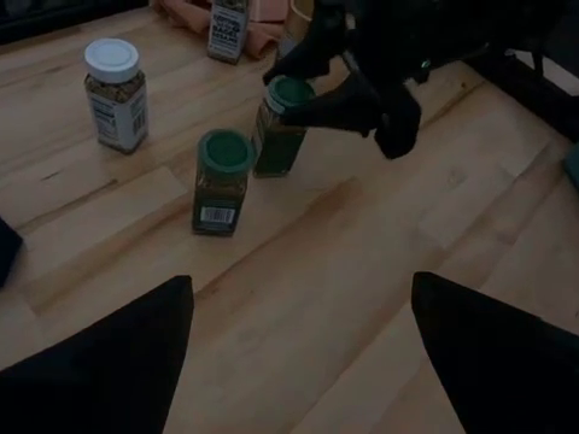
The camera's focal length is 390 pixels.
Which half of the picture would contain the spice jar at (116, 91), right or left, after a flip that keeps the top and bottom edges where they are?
right

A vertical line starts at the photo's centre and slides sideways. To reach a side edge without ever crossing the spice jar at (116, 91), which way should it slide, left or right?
right

